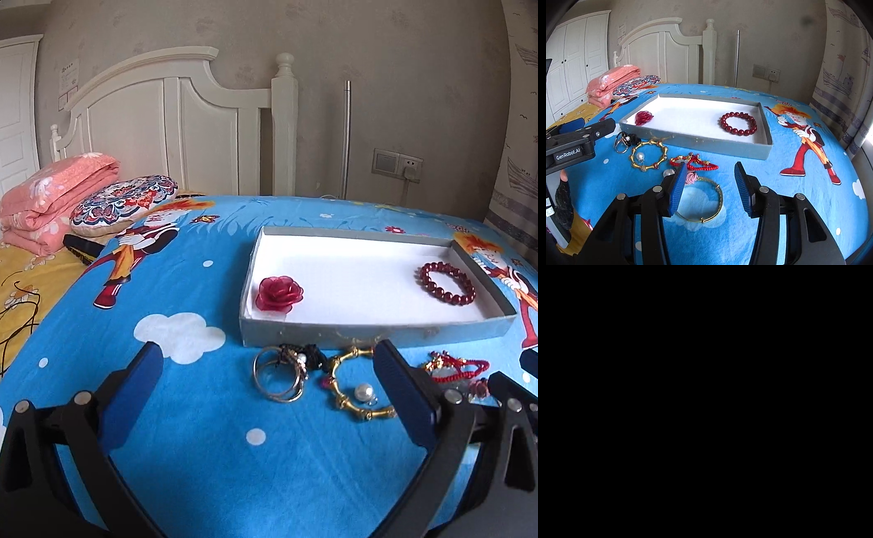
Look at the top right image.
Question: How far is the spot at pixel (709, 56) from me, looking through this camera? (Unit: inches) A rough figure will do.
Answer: 28 inches

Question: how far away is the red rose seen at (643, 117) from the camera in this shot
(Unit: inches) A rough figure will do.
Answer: 10 inches

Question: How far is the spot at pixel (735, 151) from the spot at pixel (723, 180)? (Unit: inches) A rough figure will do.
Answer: 2 inches

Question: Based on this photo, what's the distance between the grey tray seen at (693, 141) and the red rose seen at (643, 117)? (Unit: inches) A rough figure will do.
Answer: 6 inches

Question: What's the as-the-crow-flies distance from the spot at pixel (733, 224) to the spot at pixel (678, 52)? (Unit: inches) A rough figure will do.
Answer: 41 inches

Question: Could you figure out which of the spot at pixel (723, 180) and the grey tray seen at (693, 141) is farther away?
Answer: The grey tray seen at (693, 141)

